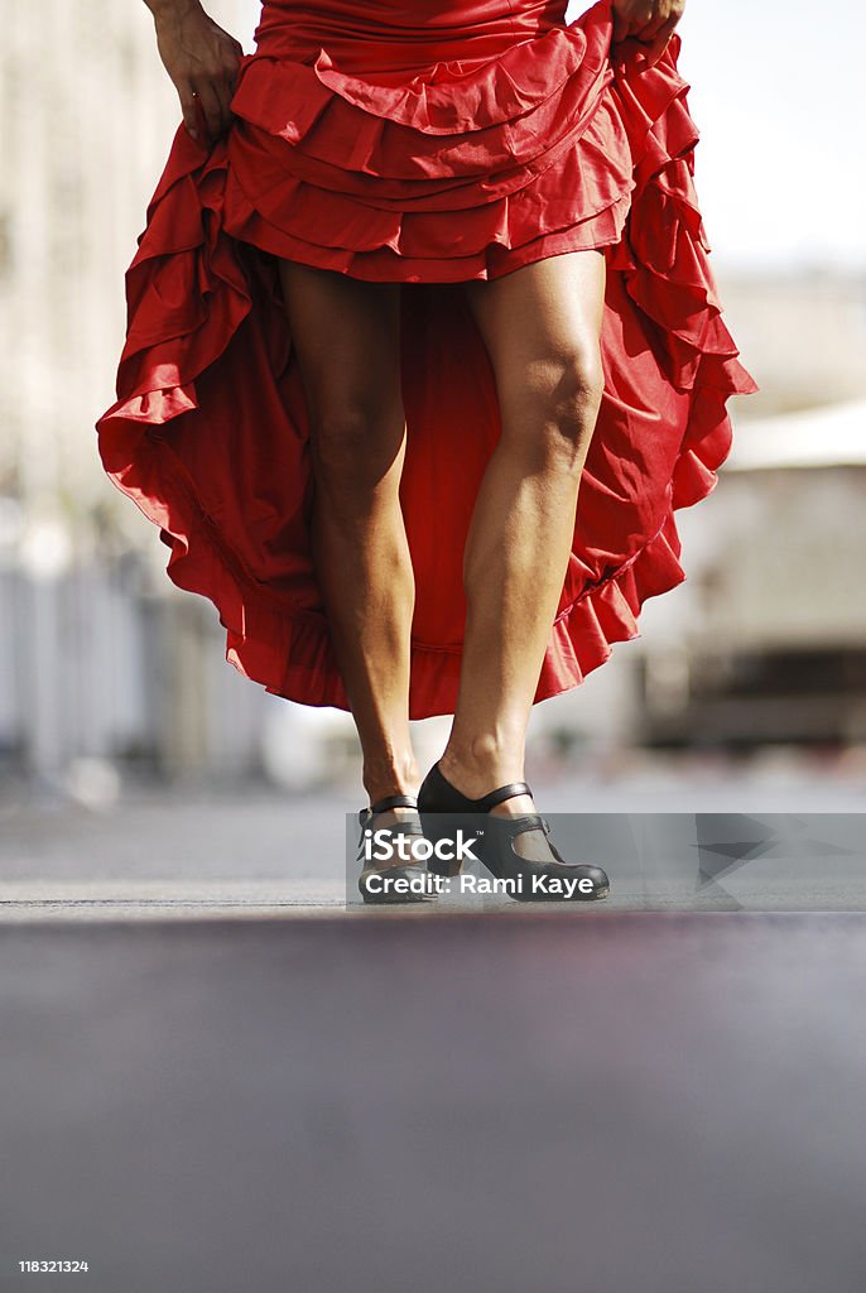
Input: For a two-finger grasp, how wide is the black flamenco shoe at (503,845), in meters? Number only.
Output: 0.09
